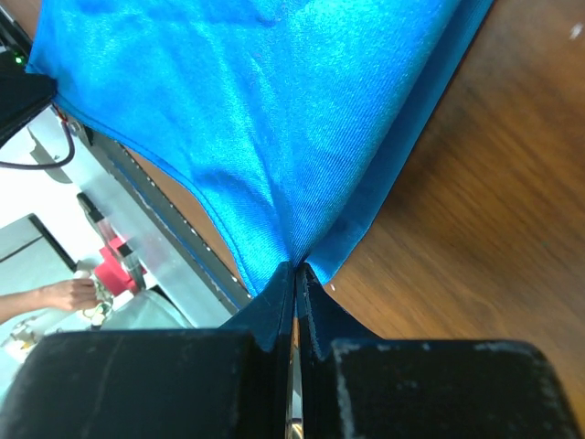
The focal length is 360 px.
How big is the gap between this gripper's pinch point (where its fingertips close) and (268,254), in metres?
0.026

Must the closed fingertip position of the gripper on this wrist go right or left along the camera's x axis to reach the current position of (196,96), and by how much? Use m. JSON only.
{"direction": "left", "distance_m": 0.048}

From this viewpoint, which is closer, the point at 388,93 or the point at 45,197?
the point at 388,93

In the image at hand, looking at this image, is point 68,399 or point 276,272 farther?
point 276,272

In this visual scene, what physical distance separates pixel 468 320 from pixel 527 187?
0.242ft

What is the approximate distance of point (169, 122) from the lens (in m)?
0.189

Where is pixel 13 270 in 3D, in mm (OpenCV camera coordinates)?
(-1765, 278, 2187)

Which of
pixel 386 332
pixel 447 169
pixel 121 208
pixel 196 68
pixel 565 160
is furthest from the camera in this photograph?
pixel 121 208

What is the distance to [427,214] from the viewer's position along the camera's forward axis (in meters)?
0.134

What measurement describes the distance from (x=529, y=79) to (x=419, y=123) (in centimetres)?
3.2

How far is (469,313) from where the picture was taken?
14.9cm

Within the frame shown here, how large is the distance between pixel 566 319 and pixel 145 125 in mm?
211

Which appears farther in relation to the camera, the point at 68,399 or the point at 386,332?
the point at 386,332

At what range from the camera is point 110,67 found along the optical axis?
195 millimetres

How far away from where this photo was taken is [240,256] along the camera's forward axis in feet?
0.614

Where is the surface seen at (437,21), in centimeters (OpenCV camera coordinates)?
(3.4, -5.0, 8.8)

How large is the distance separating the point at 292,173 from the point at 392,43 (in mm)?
57

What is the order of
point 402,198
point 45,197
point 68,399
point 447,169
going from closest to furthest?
point 68,399 → point 447,169 → point 402,198 → point 45,197

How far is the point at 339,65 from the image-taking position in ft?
0.365

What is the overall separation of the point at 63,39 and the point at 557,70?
241mm

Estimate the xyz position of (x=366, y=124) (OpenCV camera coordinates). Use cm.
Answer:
(2.1, -3.1, 11.2)

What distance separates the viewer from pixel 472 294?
0.463 feet

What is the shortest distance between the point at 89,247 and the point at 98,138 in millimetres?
2153

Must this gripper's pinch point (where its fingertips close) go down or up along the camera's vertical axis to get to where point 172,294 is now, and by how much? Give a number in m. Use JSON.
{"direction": "down", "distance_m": 0.133}

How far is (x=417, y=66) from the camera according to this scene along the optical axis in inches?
3.82

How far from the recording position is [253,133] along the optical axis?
15.6 cm

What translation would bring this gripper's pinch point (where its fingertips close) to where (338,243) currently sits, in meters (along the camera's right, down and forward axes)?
(0.019, -0.010, 0.014)
